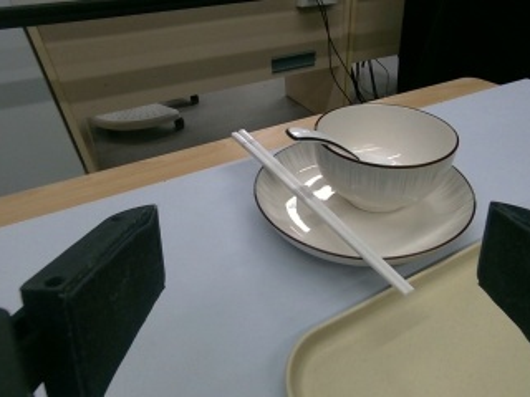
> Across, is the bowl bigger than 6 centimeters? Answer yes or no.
Yes
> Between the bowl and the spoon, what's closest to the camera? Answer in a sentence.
It's the spoon.
